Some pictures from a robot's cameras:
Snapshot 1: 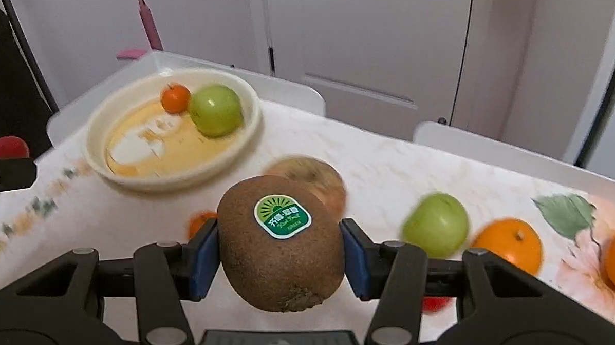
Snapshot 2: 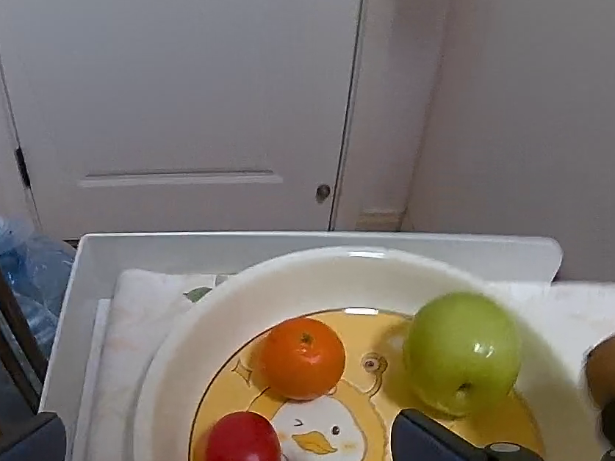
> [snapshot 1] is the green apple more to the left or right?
right
